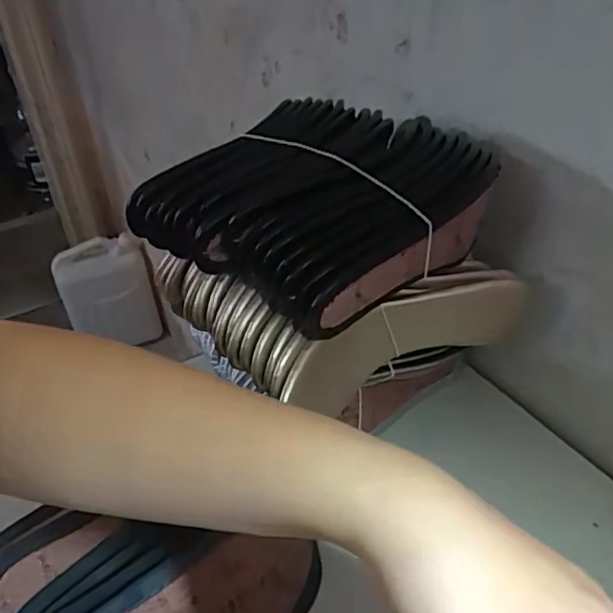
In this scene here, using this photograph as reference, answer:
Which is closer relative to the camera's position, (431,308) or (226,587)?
(226,587)

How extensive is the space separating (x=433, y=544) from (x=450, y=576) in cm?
1.1

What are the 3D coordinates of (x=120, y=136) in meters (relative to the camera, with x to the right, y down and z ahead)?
(-0.442, -0.400, 1.418)

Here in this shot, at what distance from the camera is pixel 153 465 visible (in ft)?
0.814

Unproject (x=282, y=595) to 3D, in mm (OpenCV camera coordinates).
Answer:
(-17, 204, 399)

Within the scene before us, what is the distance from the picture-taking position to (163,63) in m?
1.059

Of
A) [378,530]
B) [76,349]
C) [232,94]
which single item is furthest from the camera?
[232,94]

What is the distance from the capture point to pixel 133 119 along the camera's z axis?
132.0 cm

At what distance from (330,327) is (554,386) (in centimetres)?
25.2

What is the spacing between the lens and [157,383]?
10.61 inches

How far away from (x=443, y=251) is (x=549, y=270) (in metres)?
0.123

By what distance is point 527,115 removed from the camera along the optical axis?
0.464 m

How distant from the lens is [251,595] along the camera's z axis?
382 millimetres

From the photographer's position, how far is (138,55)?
1153mm

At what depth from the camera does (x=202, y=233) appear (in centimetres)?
38.8

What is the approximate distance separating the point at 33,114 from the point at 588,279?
172.2 cm

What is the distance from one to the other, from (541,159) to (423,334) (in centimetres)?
16.1

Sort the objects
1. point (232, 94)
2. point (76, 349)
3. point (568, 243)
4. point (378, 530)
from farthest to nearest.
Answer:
point (232, 94)
point (568, 243)
point (76, 349)
point (378, 530)

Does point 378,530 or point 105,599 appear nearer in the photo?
point 378,530

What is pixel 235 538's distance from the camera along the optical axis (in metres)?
0.373

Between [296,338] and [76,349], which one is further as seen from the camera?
[296,338]

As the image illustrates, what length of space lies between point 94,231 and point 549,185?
1.611m

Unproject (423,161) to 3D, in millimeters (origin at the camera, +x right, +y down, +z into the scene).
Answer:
(78, -96, 415)
